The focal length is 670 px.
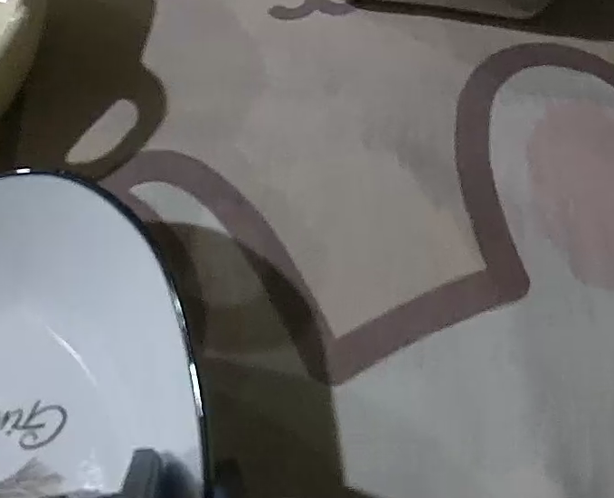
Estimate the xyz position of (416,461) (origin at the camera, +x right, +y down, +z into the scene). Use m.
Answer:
(0.032, 0.058, 0.181)

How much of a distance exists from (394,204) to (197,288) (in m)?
0.069

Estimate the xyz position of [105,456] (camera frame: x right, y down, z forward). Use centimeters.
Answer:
(-5.2, 5.5, 16.5)

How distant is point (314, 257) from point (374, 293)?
0.023m

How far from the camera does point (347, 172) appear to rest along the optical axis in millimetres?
223

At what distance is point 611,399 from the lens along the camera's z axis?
17.9 centimetres

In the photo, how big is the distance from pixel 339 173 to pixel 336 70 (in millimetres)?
44

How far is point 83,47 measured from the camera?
271 millimetres

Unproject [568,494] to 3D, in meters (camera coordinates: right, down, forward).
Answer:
(0.076, 0.065, 0.170)

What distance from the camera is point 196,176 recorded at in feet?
0.759

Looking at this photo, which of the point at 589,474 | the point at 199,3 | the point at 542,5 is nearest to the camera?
the point at 589,474

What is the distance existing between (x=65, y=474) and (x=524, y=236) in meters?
0.153

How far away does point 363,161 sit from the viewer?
0.733 ft

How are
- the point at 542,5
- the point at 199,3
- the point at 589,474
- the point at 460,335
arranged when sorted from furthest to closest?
the point at 199,3, the point at 542,5, the point at 460,335, the point at 589,474

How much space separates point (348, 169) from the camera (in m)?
0.223

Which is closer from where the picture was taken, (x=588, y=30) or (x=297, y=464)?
(x=297, y=464)

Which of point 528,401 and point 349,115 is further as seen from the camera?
point 349,115

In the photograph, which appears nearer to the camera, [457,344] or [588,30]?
[457,344]

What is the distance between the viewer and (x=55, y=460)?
168 mm

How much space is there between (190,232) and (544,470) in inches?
5.30

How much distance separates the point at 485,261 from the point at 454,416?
4.8 cm

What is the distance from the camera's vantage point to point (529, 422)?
180mm

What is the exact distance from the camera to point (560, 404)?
0.593ft
